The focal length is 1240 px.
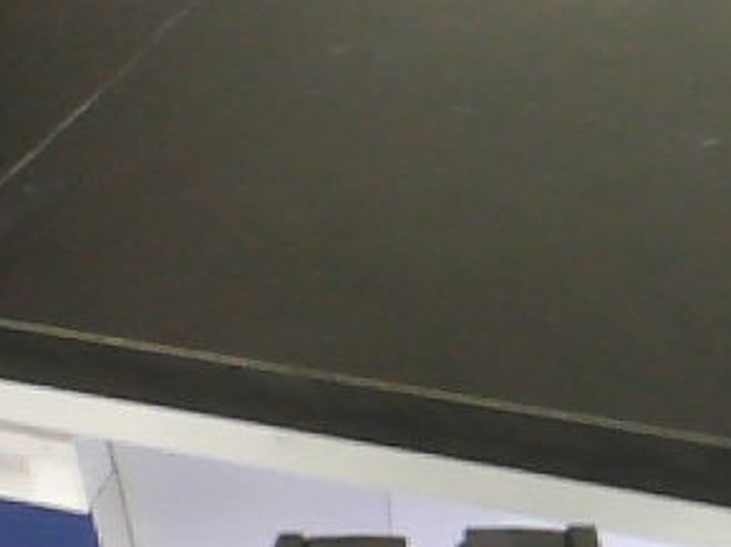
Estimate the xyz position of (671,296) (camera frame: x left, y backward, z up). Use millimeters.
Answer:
(-94, -376, -7)

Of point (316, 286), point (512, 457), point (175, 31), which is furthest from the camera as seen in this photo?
point (175, 31)

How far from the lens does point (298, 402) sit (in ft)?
1.190

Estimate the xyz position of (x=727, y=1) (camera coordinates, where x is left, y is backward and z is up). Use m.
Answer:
(-0.164, -0.561, 0.124)

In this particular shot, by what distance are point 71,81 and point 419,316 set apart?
21.6 cm

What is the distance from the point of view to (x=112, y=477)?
0.465 metres

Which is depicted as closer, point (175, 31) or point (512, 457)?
point (512, 457)

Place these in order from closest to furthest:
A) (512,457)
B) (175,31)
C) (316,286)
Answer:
(512,457) → (316,286) → (175,31)

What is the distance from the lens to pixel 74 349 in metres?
0.379

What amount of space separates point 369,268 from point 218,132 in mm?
110

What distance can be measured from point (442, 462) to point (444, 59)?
0.222 m

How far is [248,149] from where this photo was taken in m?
0.463

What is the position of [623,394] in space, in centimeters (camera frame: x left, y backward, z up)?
(-7.1, -34.0, -3.4)

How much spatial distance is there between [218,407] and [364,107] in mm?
160

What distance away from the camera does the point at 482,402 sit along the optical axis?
34.1cm

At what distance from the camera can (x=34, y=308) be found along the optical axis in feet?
1.269

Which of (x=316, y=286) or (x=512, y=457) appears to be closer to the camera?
(x=512, y=457)

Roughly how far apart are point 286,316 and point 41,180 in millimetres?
124

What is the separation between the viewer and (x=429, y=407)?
1.139ft

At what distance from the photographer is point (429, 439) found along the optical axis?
35.5 centimetres

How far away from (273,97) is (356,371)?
0.178 metres

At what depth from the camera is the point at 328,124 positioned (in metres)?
0.476
